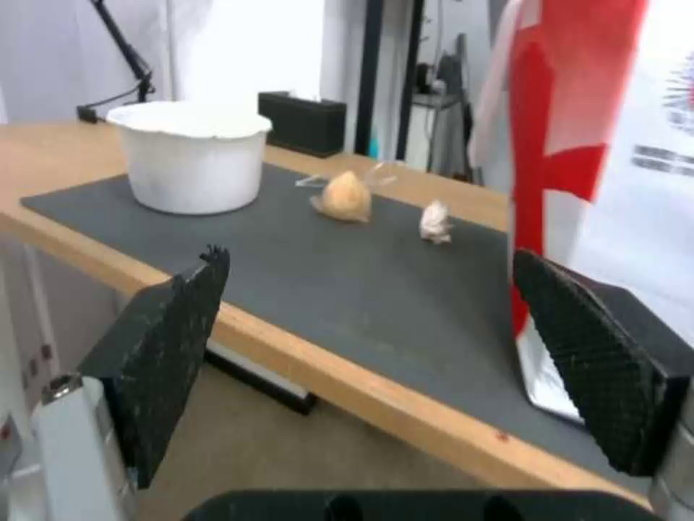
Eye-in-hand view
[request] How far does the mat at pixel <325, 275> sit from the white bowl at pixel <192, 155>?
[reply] 21.3 centimeters
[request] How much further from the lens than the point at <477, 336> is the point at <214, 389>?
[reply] 101.9 centimeters
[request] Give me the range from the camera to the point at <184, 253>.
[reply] 42.5 centimeters
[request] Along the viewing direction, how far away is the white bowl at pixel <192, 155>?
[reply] 45.4 centimeters
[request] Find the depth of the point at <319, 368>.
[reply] 30.2 centimeters
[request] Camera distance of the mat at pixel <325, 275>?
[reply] 41.9 centimeters
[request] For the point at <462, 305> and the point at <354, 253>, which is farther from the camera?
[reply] the point at <354, 253>
